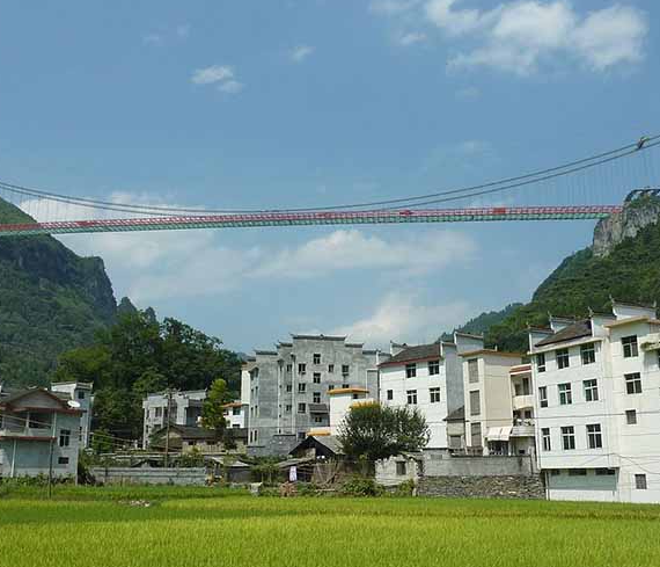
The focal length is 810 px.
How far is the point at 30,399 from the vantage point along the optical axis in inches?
2330

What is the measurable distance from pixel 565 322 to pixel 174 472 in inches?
1191

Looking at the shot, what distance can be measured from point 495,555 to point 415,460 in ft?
123

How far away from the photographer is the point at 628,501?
45.0 m

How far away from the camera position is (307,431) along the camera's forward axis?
259 ft

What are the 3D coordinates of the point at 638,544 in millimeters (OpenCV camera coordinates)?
(6855, 5800, 18194)

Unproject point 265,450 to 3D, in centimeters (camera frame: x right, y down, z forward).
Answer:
(-616, 1597, 7696)

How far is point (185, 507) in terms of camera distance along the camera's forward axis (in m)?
35.1

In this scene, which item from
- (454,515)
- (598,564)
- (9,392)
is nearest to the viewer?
(598,564)

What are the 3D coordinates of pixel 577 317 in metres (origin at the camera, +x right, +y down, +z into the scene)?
(21.70, 2.97, 71.69)

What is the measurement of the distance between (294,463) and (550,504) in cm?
2610

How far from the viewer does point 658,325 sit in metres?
46.3

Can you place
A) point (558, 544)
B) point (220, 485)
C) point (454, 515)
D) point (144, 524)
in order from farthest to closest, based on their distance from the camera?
point (220, 485) > point (454, 515) > point (144, 524) > point (558, 544)

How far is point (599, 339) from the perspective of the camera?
158 feet

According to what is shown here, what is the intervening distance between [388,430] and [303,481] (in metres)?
7.18

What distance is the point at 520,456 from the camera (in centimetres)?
5168

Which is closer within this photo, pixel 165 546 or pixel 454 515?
pixel 165 546

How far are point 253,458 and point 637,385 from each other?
33728mm

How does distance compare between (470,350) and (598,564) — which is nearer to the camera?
(598,564)

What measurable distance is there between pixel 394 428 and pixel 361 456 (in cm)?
309

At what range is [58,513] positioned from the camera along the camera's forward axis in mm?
28784

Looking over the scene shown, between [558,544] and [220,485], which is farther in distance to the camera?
[220,485]

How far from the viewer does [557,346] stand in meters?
50.9
